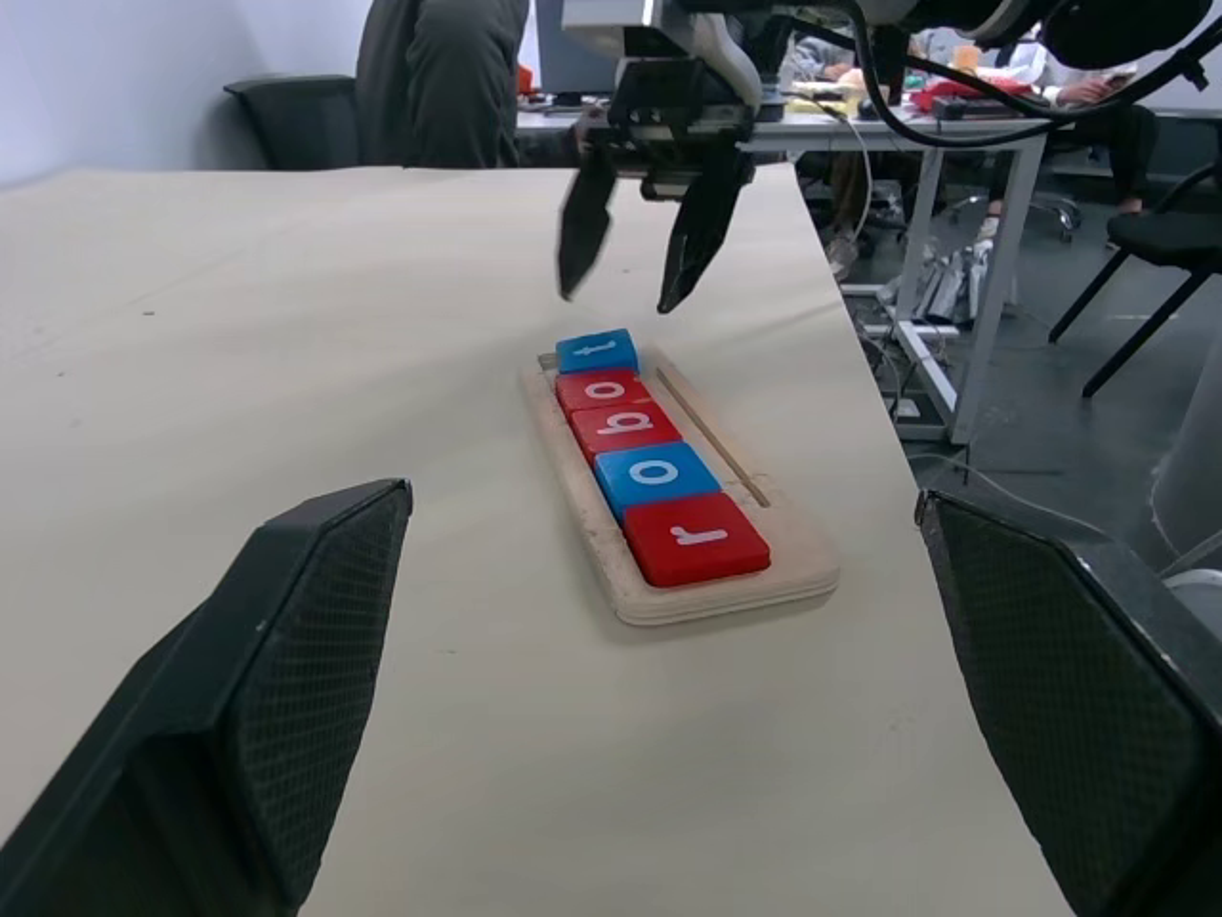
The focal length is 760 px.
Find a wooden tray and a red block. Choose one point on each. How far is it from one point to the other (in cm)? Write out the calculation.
Wooden tray: at (804, 572), depth: about 18.8 cm
Red block: at (697, 539), depth: about 19.0 cm
Offset across the image: about 2.8 cm
Depth offset = 19.0 - 18.8 = 0.2 cm
Straight-line distance = sqrt(offset across the image^2 + depth offset^2) = sqrt(2.8^2 + 0.2^2) = 2.8 cm
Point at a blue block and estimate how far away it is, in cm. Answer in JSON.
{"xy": [655, 472], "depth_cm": 21.9}
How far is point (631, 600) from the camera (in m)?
0.17
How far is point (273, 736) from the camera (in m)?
0.06
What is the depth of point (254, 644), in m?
0.06
